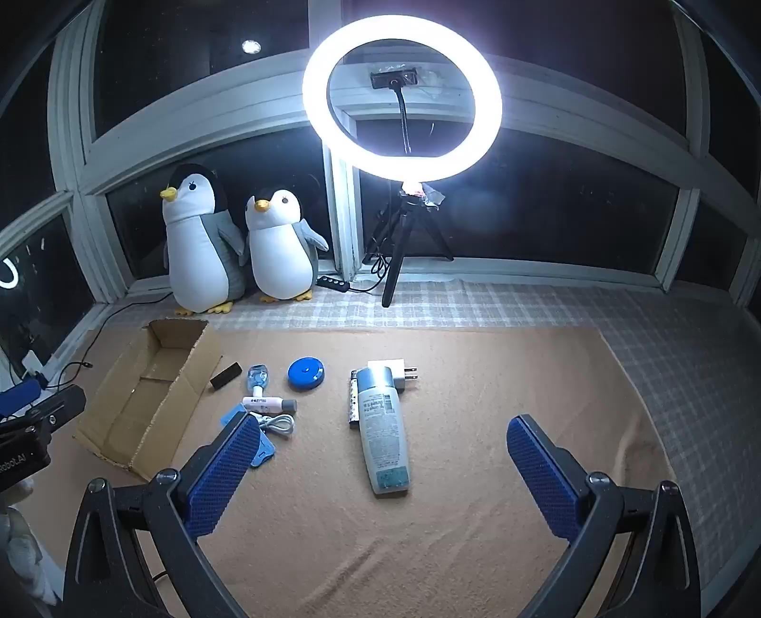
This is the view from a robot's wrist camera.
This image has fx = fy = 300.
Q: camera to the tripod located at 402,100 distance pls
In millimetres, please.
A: 314
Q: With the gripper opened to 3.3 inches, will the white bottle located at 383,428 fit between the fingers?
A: yes
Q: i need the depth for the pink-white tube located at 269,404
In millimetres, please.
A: 339
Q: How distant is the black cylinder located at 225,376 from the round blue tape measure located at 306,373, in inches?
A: 5.0
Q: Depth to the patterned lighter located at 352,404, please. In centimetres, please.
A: 34.9
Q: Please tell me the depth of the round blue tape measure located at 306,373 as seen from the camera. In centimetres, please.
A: 38.2
